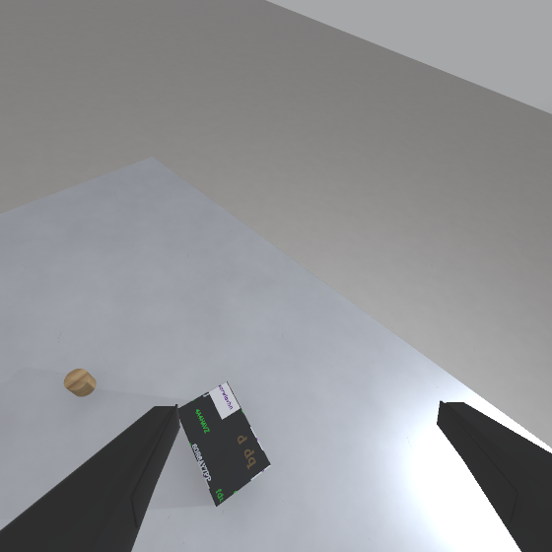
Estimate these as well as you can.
<question>Estimate the extra distance from the camera to the cylinder at (80, 382) compared with the box at (223, 442).</question>
<answer>0.064 meters</answer>
<question>depth from camera for pixel (101, 217)</question>
<answer>0.458 meters</answer>
<question>So how far away from us is pixel (391, 238) in this picture?</question>
<answer>1.498 meters</answer>
<question>the depth at pixel (194, 519)?</question>
<answer>0.260 meters</answer>
<question>From the camera, how far is pixel (111, 282)?</question>
<answer>0.392 meters</answer>
<question>Can you tell if pixel (438, 403) is more than 0.1 meters away from the camera? Yes or no?</question>
<answer>yes</answer>
<question>Guess how far pixel (506, 276) is from the lens.</question>
<answer>1.451 meters</answer>
<question>How much distance separates the camera from pixel (281, 388)?</question>
<answer>0.340 meters</answer>
